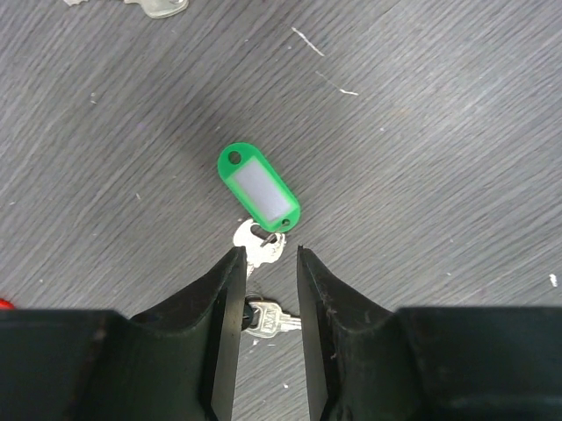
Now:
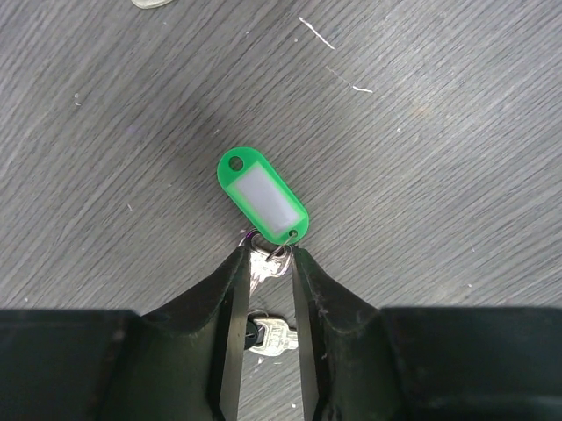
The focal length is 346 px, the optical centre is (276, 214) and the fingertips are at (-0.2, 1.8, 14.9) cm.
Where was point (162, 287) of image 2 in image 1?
[166, 271]
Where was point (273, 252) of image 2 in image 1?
[267, 239]
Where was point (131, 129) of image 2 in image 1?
[141, 125]
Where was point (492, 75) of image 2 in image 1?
[465, 81]
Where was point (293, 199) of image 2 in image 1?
[286, 191]
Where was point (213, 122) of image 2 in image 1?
[215, 120]
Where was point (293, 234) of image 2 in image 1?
[286, 223]
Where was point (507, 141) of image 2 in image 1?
[481, 141]
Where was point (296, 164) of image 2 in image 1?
[289, 159]
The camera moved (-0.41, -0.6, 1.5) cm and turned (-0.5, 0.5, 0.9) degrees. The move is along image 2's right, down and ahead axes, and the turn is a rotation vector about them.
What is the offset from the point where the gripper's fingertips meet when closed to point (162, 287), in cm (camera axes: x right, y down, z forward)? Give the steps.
Match in image 1: (166, 271)
Lens distortion: small
With the camera's turn undone = (166, 271) rotated by (0.5, -0.5, -0.9) degrees = (164, 270)
Shift in y = 270 - 287 = -17 px
Pixels from centre = 270 - 214 = 56 px
Depth = (focal length * move down - pixels from centre * move ahead) / shift = (346 * (-0.6) - 56 * 1.5) / (-17) = (-207.6 - 84) / (-17) = -291.6 / (-17) = 17.2 cm
Right of the camera = (x - centre x) * depth / focal length = (162 - 276) * 17.2 / 346 = -5.7 cm
Down from the camera = (y - centre y) * depth / focal length = (287 - 214) * 17.2 / 346 = 3.6 cm
From the fingertips = (right, down, depth) - fingertips = (-5.7, 3.6, 17.2) - (-0.2, 1.8, 14.9) = (-5.5, 1.8, 2.3) cm
Between the fingers? no
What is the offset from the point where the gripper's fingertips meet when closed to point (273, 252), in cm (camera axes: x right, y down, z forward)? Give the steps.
Match in image 1: (267, 239)
Lens distortion: small
With the camera's turn undone = (267, 239) rotated by (0.5, -0.5, -0.9) degrees = (264, 236)
Shift in y = 236 - 252 = -16 px
Pixels from centre = 236 - 214 = 22 px
Depth = (focal length * move down - pixels from centre * move ahead) / shift = (346 * (-0.6) - 22 * 1.5) / (-16) = (-207.6 - 33) / (-16) = -240.6 / (-16) = 15.0 cm
Right of the camera = (x - centre x) * depth / focal length = (273 - 276) * 15.0 / 346 = -0.1 cm
Down from the camera = (y - centre y) * depth / focal length = (252 - 214) * 15.0 / 346 = 1.6 cm
From the fingertips = (right, down, depth) - fingertips = (-0.1, 1.6, 15.0) - (-0.2, 1.8, 14.9) = (0.1, -0.2, 0.1) cm
Between the fingers? yes
